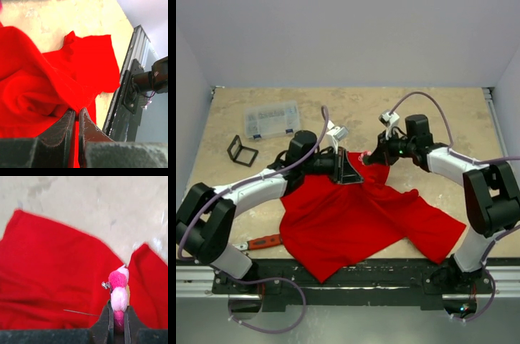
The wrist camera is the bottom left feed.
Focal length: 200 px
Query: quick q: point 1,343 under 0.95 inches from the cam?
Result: no
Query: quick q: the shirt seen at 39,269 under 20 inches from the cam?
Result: yes
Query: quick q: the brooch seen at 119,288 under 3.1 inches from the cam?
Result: no
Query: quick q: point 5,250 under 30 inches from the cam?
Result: yes
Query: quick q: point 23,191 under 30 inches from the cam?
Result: yes
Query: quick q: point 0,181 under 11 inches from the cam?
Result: no
